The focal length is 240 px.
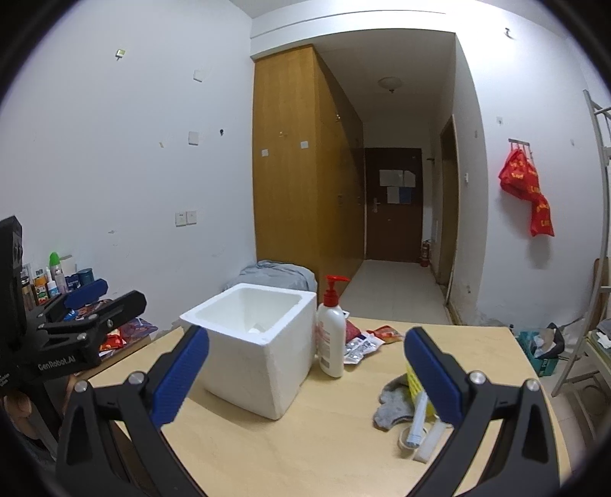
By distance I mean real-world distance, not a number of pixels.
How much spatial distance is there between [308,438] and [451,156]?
3.032m

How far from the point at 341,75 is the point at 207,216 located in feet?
7.128

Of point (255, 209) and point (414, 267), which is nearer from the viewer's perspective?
point (255, 209)

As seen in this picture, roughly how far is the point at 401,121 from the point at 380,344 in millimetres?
4247

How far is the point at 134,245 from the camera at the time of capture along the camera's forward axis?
98.5cm

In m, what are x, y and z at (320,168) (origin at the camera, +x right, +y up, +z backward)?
(0.115, 0.740, -1.788)

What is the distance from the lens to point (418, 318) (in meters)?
2.055

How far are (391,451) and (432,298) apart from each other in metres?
2.621

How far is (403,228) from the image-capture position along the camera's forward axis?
3.893 metres

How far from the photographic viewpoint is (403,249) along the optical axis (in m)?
3.969

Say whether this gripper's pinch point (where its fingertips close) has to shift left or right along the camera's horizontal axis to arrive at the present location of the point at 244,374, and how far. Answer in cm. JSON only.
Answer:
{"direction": "left", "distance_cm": 8.8}

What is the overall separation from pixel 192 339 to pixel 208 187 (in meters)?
1.590

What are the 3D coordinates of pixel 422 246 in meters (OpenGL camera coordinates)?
(2.044, 0.238, -3.760)

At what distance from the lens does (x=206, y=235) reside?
1491 mm

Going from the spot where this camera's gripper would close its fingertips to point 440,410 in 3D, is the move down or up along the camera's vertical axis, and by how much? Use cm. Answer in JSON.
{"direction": "down", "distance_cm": 2.0}

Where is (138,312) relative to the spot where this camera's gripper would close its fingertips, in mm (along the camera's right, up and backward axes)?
(-124, -2, -7)

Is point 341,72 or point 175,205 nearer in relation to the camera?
point 175,205

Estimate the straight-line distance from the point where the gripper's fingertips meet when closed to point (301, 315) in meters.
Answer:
0.239

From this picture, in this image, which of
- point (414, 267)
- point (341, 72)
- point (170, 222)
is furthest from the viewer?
point (414, 267)

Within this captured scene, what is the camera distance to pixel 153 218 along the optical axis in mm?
1083

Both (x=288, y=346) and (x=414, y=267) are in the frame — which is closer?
(x=288, y=346)

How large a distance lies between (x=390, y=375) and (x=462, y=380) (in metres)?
0.400

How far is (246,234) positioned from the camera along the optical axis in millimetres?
1922

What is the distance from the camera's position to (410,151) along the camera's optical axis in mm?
3504

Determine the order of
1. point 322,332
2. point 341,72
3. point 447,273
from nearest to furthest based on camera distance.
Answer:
point 322,332 < point 341,72 < point 447,273

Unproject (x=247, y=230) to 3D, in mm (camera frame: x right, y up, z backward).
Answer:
(-499, 250, -1931)

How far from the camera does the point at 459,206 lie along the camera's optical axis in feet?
6.248
